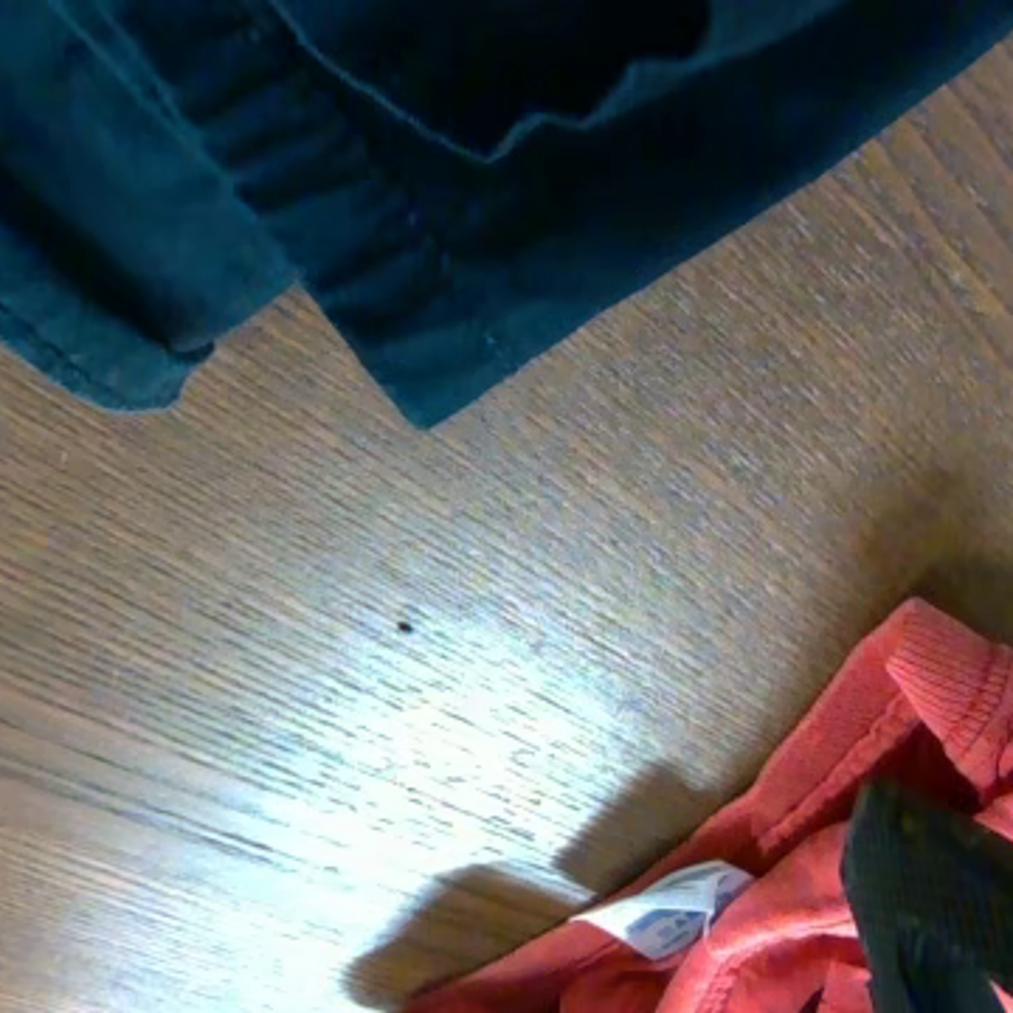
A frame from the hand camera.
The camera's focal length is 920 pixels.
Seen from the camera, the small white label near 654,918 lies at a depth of 20.3 centimeters.
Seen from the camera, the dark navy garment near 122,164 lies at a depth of 9.0 centimeters.
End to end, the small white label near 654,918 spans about 3.3 centimeters.
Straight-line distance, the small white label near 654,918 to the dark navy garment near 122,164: 18.8 centimeters.
